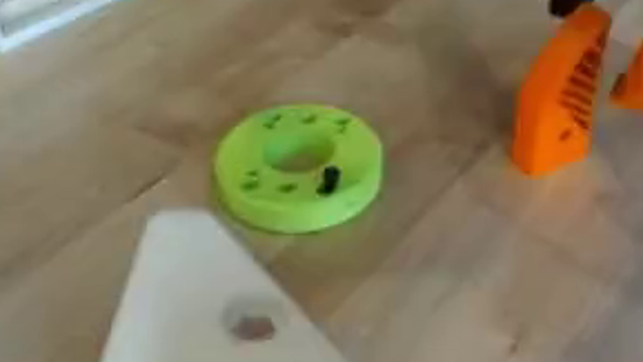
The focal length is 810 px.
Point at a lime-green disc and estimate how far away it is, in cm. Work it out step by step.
Location: (299, 165)
Opposite edges: (214, 168), (381, 168)
Span in the image = 381 - 214 = 167 px
True span ~ 8.8 cm
Distance = focal length * true span / span in the image = 810 * 8.8 / 167 = 42.7 cm
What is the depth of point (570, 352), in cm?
35.1
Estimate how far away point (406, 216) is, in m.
0.421
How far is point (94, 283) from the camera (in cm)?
39.1
